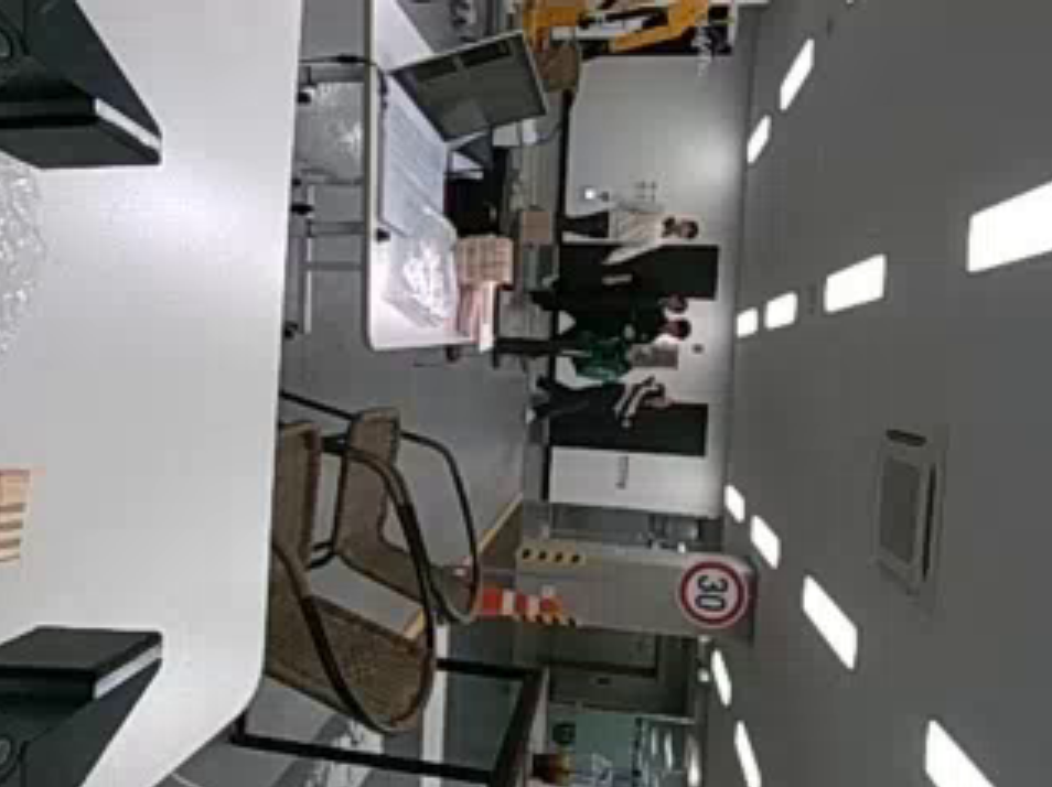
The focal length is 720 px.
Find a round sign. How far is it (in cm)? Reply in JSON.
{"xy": [712, 590], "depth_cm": 466.5}
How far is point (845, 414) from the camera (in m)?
5.099
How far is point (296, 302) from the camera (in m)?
2.454
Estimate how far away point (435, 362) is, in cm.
451.3
